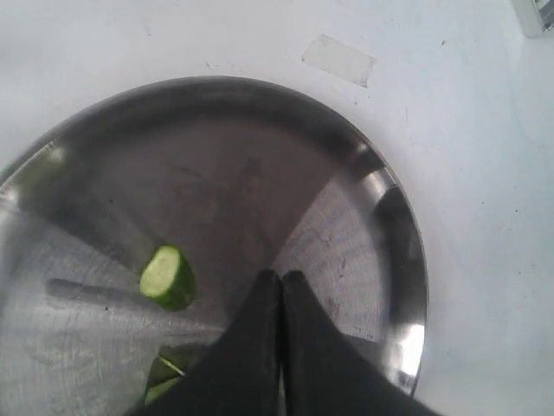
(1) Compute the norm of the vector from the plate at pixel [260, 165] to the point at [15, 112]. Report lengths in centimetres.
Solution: 11.3
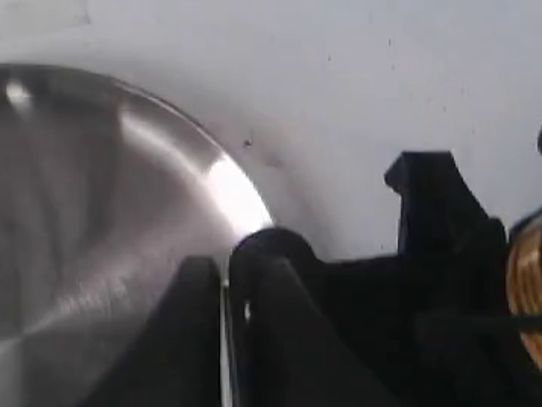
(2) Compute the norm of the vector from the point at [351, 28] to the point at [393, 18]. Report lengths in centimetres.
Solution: 3.0
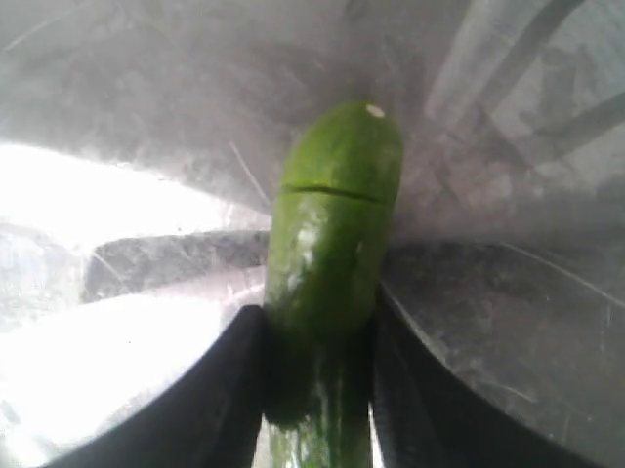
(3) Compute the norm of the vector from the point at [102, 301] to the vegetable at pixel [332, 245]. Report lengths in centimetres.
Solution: 6.4
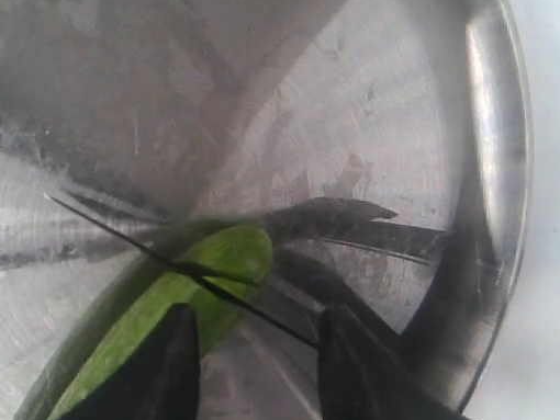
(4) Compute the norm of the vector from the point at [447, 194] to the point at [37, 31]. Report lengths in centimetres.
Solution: 14.4
